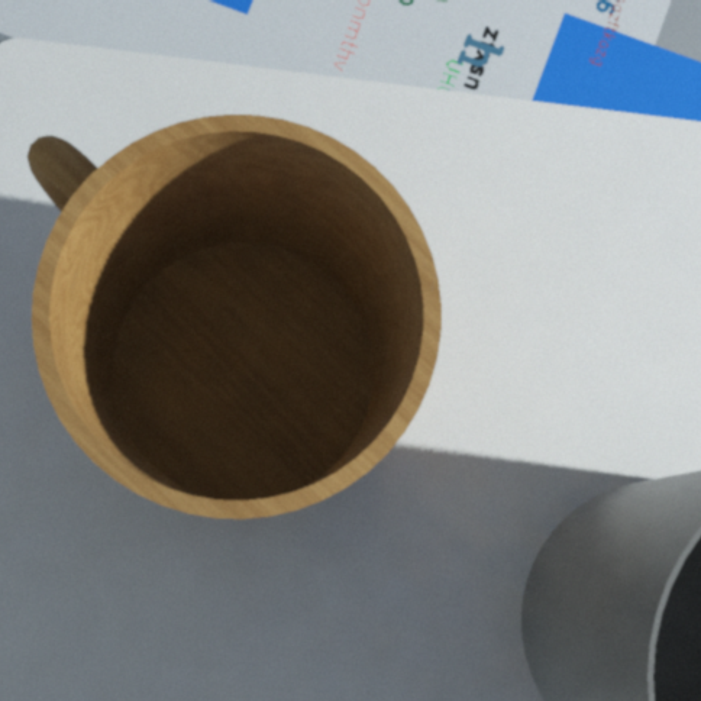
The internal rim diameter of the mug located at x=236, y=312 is 8.0 cm.
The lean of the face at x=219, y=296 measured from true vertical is 90 deg.
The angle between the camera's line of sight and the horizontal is 81 deg.
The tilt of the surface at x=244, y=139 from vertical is 0 deg.
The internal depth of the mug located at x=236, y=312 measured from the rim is 9.9 cm.
